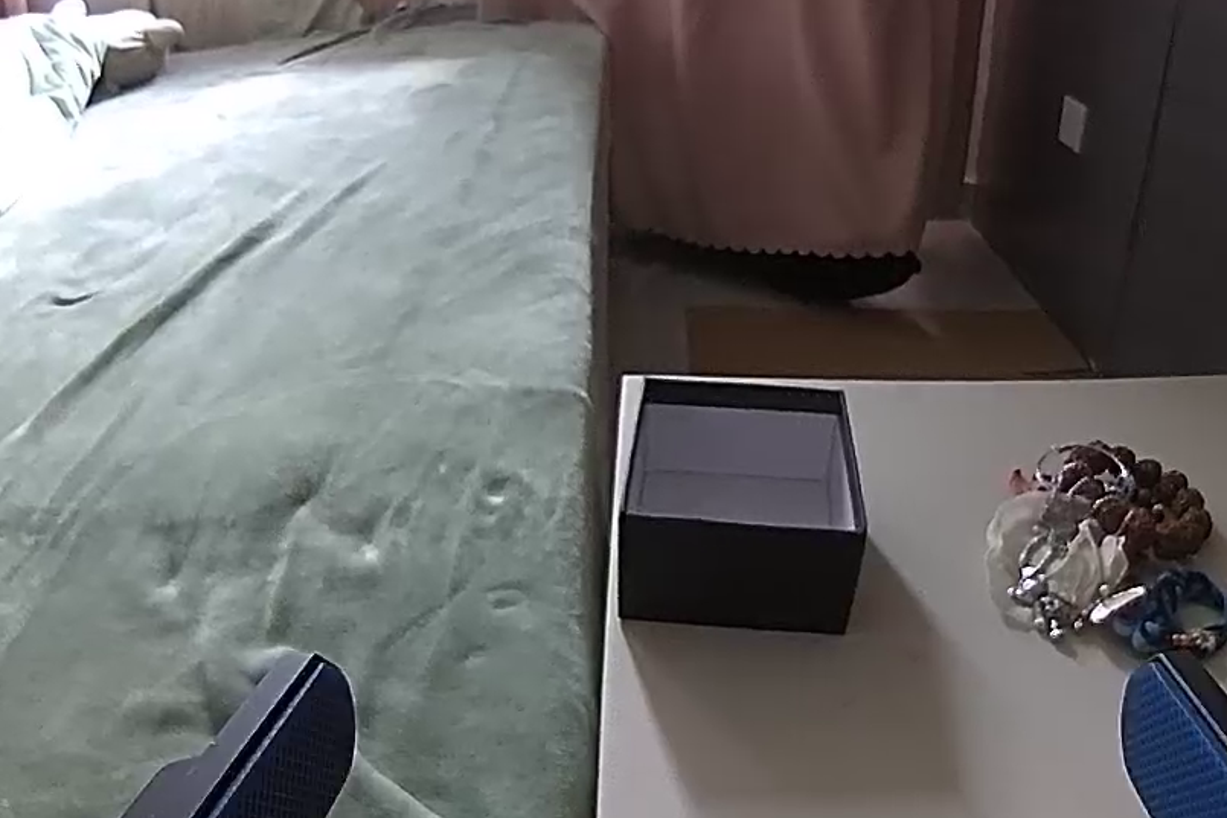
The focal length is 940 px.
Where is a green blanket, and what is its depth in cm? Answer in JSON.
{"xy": [163, 398], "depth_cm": 53.0}
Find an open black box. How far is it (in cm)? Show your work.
Pixel: (744, 524)
Edge pixels: (621, 497), (864, 513)
Size in the image = √((864 − 621)² + (513 − 497)²) = 244 px
Real size ≈ 10.5 cm
Depth = focal length × real size / size in the image = 940 × 10.5 / 244 = 40.5 cm
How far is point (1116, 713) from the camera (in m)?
0.359
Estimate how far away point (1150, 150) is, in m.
1.291
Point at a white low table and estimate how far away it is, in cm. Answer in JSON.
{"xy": [922, 762], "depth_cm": 33.9}
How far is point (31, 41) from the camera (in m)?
1.156
